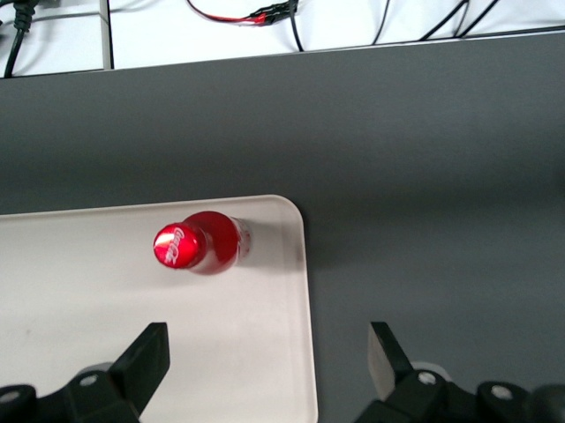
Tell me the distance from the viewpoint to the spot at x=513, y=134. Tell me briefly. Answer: The spot at x=513, y=134 lies at roughly 39.1 cm from the camera.
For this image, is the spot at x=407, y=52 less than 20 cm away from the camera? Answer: No.
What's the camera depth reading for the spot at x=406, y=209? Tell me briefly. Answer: From the viewpoint of this photo, the spot at x=406, y=209 is 38.2 cm away.
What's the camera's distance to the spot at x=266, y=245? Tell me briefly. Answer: Measured from the camera, the spot at x=266, y=245 is 37.6 cm away.
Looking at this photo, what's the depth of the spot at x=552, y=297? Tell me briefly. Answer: Seen from the camera, the spot at x=552, y=297 lies at a depth of 37.8 cm.
